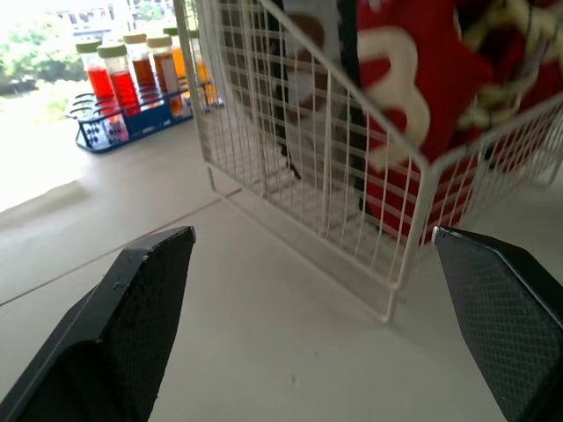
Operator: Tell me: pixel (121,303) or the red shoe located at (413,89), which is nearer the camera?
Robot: Pixel (121,303)
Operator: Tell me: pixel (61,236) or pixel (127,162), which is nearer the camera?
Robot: Pixel (61,236)
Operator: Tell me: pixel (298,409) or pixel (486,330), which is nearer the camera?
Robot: Pixel (486,330)
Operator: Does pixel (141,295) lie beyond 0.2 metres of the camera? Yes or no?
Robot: No
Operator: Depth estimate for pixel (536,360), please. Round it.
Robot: Roughly 0.06 metres
